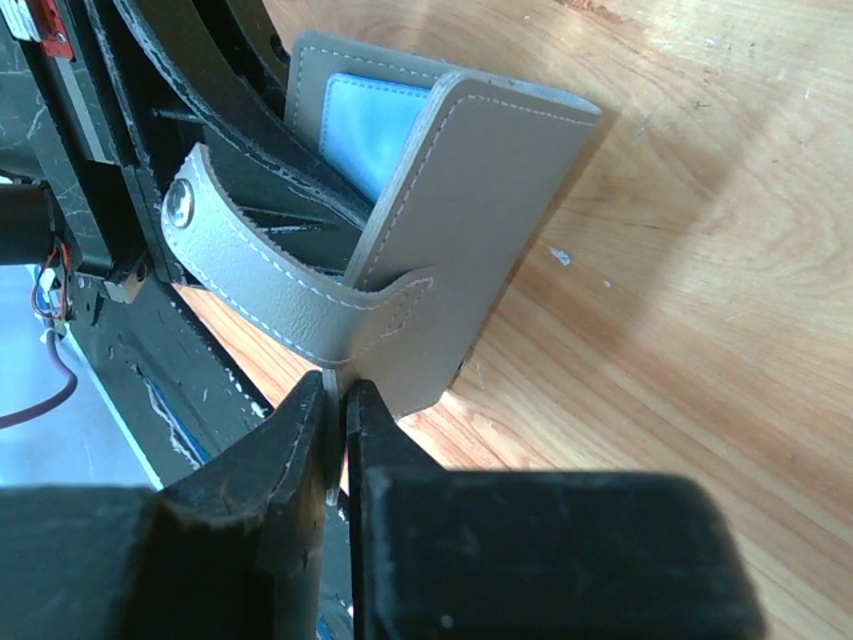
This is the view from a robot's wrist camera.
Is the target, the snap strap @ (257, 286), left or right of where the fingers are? left
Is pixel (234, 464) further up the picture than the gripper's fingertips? no
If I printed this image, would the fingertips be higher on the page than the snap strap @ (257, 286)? no
